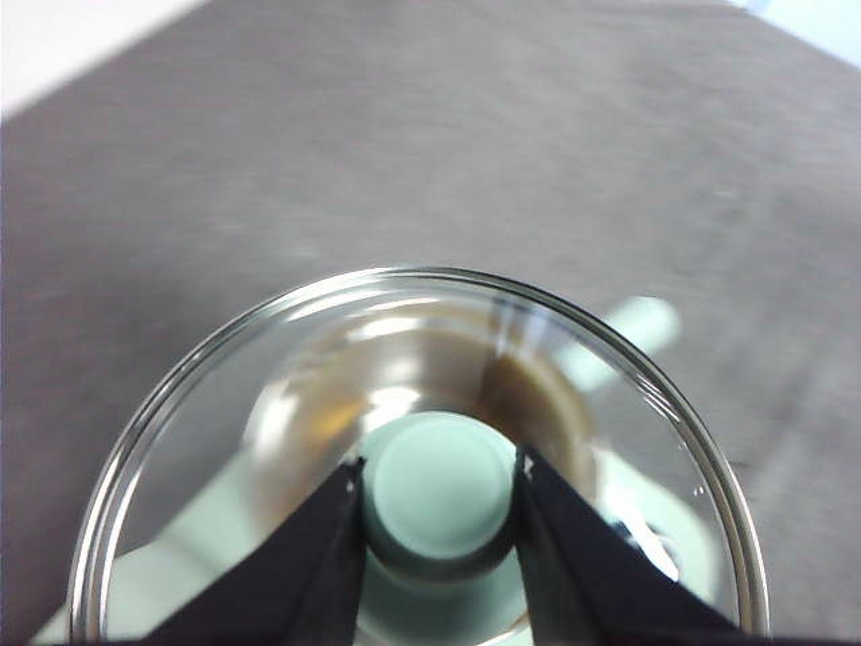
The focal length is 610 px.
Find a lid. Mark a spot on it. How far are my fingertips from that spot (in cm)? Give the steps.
Where the fingertips would meet: at (445, 470), depth ~ 12.3 cm
Lid: at (303, 386), depth ~ 16.6 cm
Ahead = object depth - fingertip depth = 16.6 - 12.3 = 4.3 cm
Right of the fingertips ~ -3.8 cm
Down from the fingertips ~ -1.2 cm
Straight-line distance = sqrt(ahead**2 + right**2 + down**2) = sqrt(4.3**2 + (-3.8)**2 + (-1.2)**2) = 5.9 cm
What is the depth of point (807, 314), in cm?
50.4
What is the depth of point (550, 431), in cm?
16.9
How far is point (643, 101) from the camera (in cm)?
60.8
